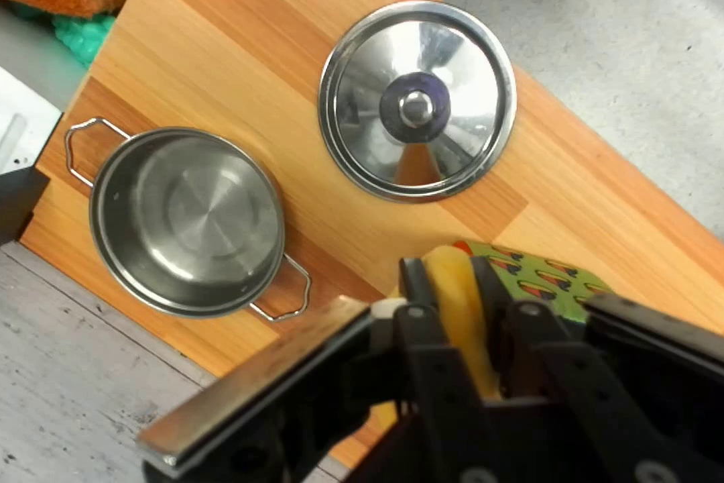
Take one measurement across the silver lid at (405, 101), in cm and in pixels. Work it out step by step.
True size ≈ 10.1 cm
Edge pixels: (318, 101), (515, 101)
Size in the image = 515 - 318 = 197 px
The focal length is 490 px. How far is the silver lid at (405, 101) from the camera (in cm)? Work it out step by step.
Depth = focal length × true size / size in the image = 490 × 10.1 / 197 = 25.1 cm
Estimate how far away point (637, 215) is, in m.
0.265
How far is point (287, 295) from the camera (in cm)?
29.2
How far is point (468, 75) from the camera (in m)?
0.247
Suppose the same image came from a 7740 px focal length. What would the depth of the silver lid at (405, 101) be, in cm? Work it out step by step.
Depth = focal length × true size / size in the image = 7740 × 10.1 / 197 = 396.8 cm
